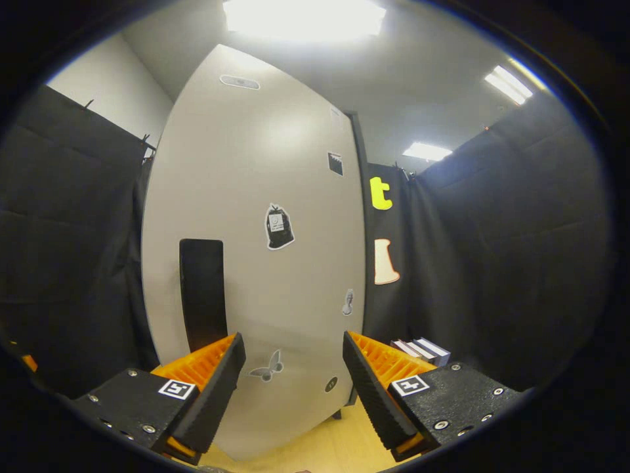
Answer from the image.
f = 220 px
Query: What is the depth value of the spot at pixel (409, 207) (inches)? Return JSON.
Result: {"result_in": 42.5}
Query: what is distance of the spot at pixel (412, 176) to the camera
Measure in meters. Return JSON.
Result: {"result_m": 1.138}
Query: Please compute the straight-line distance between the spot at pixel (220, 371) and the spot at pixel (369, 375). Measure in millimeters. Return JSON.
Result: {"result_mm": 77}
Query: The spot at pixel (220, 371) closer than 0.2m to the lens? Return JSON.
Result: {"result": true}
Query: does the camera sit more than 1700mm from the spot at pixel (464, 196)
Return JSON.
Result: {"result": false}
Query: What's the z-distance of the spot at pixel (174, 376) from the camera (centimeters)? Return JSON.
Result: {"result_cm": 6.3}
